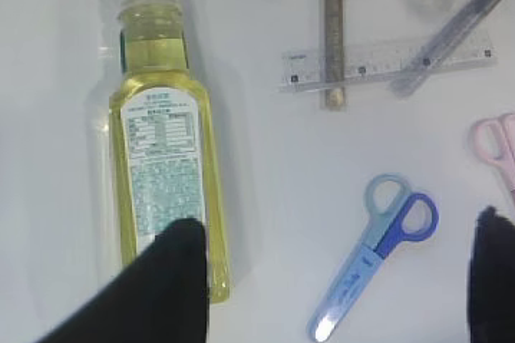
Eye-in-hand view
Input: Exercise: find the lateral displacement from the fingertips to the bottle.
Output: The sideways correction needed to align the end effector with the bottle is 10.0cm left.
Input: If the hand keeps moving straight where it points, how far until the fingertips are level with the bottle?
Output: Depth-wise, along the approach, the bottle lies in front of the fingers by 26.4cm.
